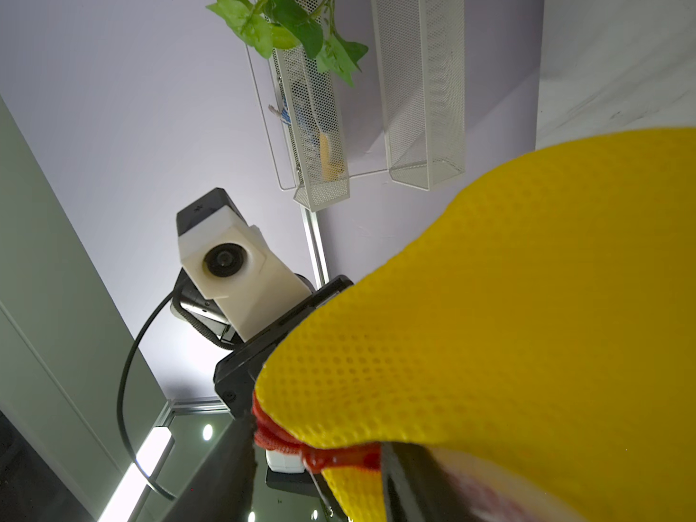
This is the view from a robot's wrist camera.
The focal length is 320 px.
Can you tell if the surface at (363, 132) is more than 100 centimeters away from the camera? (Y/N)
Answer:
N.
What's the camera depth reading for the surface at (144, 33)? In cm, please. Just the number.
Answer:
49.6
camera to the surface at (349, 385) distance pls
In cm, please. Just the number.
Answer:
8.8
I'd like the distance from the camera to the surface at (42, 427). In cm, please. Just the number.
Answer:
154.0
